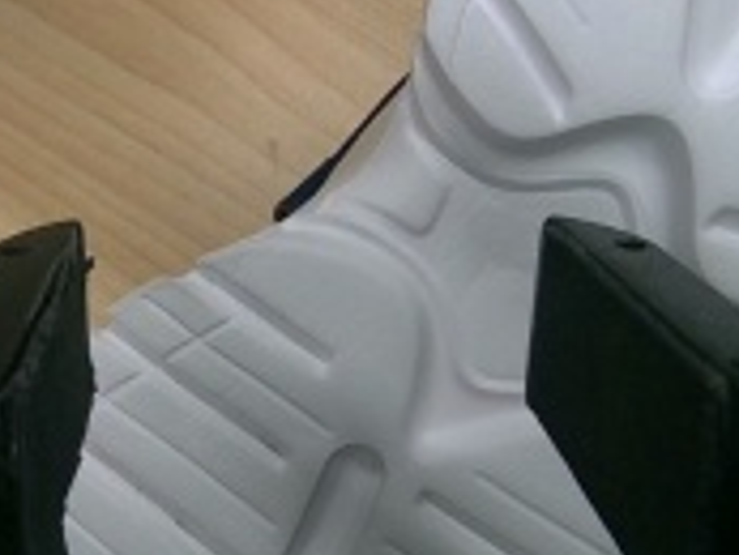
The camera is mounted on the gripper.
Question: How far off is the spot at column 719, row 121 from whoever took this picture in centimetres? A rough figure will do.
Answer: 13

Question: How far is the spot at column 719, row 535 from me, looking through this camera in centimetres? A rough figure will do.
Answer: 8

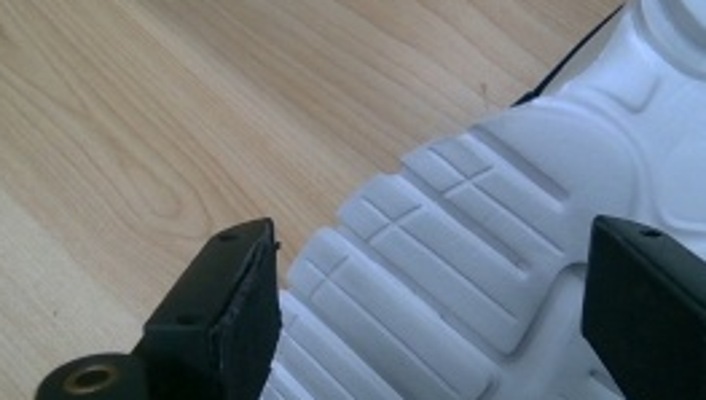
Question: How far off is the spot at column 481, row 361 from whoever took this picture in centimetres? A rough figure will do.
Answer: 12

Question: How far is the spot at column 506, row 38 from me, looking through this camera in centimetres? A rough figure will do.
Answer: 22

